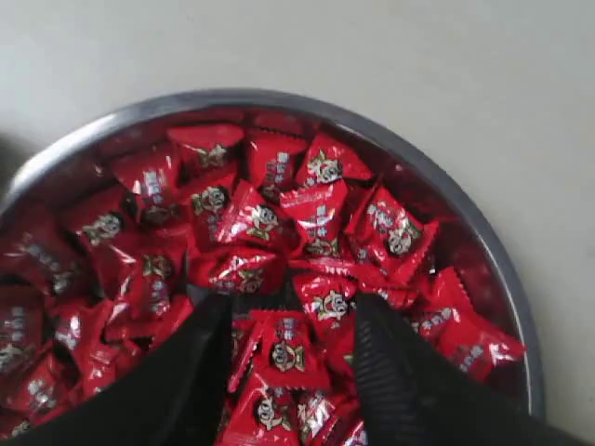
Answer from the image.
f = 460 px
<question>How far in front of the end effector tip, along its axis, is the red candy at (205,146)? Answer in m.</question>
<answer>0.081</answer>
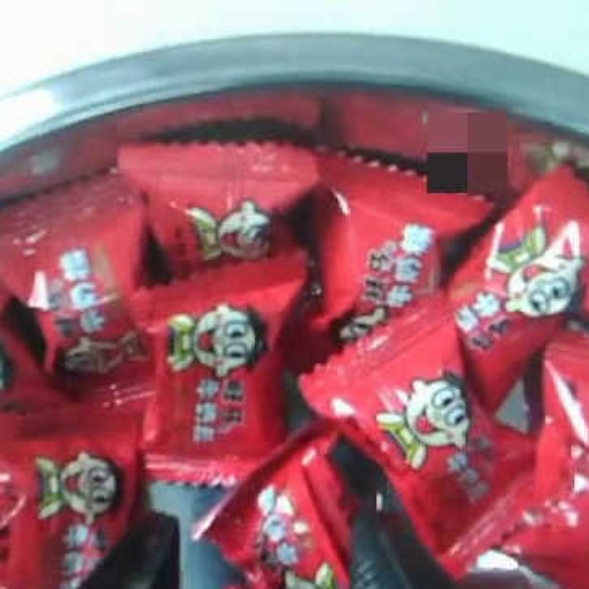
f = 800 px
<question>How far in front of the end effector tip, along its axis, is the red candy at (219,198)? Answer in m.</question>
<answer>0.023</answer>
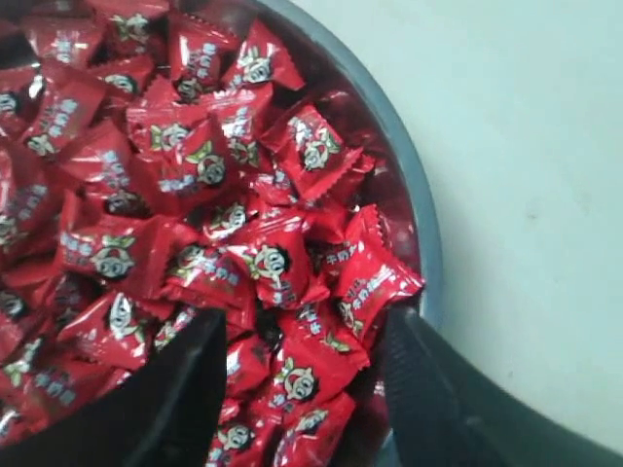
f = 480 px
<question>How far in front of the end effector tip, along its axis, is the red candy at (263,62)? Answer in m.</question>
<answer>0.089</answer>
